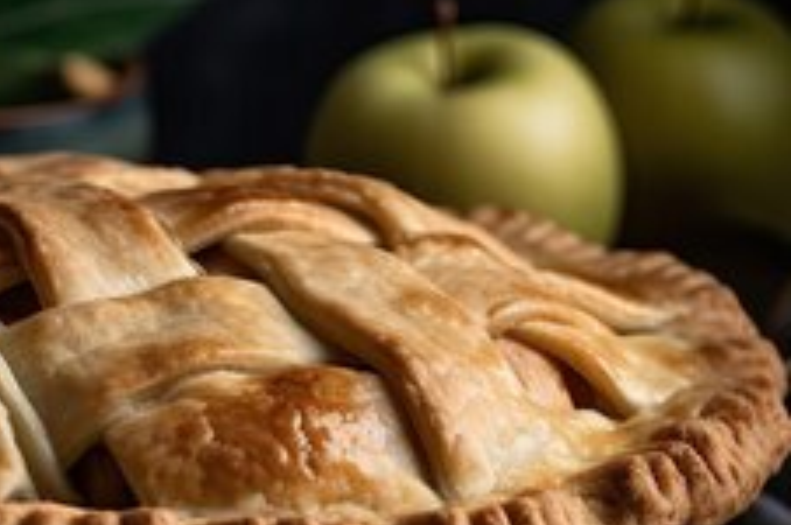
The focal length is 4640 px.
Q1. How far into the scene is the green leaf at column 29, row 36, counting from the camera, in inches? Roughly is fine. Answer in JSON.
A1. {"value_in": 49}

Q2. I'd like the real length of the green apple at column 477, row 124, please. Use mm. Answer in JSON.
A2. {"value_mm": 75}

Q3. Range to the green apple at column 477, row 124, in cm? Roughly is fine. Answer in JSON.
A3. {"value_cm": 114}

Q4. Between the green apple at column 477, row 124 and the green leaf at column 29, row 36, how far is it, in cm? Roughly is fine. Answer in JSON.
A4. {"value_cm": 16}

